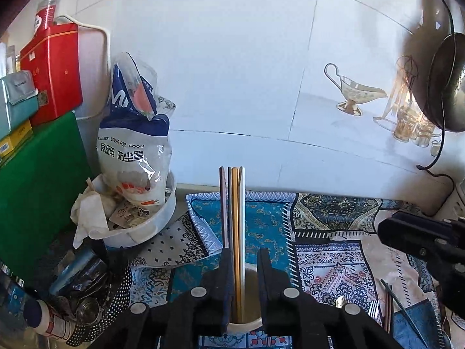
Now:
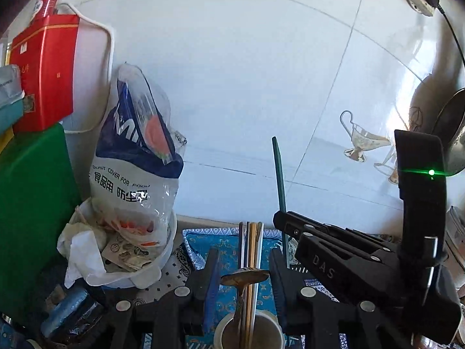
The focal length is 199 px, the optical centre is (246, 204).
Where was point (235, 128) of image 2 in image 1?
[223, 92]
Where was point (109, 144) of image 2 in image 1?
[108, 114]
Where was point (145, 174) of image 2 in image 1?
[139, 135]
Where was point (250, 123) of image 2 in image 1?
[236, 86]
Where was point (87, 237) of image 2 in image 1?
[93, 200]
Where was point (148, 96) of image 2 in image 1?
[134, 70]
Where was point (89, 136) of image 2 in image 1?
[97, 118]
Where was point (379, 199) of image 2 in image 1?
[388, 158]
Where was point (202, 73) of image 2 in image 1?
[186, 50]
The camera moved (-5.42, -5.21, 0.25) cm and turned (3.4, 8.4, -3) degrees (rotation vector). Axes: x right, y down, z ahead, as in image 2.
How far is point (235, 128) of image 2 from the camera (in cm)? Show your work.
Same point in image 1: (223, 92)
Lens distortion: too large to triangulate
Depth by eye ≈ 28.7 cm
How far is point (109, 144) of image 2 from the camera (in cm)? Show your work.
Same point in image 1: (108, 114)
Lens distortion: too large to triangulate
Depth by eye ≈ 17.4 cm
